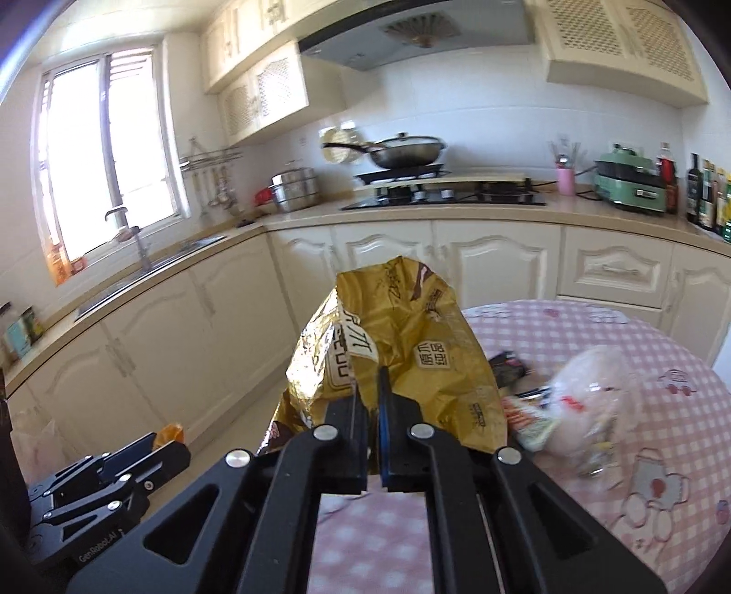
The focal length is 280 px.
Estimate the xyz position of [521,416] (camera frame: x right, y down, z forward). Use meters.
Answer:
(0.133, 0.096, 0.207)

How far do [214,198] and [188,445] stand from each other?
142.0 cm

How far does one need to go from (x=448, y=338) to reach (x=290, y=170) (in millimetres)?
1559

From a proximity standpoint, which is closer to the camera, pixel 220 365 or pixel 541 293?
pixel 541 293

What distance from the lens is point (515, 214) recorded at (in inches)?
27.18

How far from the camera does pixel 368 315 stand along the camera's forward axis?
0.464 ft

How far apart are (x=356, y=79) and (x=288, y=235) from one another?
3.220ft

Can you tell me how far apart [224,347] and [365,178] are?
937 mm

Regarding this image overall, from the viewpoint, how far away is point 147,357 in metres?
0.81

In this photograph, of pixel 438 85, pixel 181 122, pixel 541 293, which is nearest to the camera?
pixel 541 293

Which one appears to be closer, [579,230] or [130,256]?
[579,230]

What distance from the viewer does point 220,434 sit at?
1107mm

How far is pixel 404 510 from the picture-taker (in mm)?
176

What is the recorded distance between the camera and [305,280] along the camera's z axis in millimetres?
1286

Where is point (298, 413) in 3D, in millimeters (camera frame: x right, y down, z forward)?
(-34, 53, 129)

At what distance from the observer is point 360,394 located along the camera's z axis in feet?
0.34

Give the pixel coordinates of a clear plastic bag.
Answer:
[590, 393]

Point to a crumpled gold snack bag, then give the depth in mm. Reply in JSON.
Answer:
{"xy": [402, 338], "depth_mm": 142}

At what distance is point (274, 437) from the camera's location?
12.2cm
